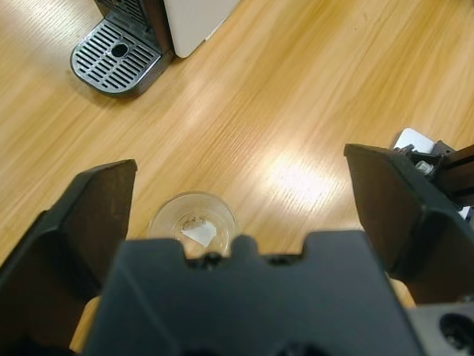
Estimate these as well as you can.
need width of the perforated metal drip tray
Give it in centimeters.
8.4 centimeters
Please report the distance between the lens and the perforated metal drip tray. Give it in centimeters.
30.6 centimeters
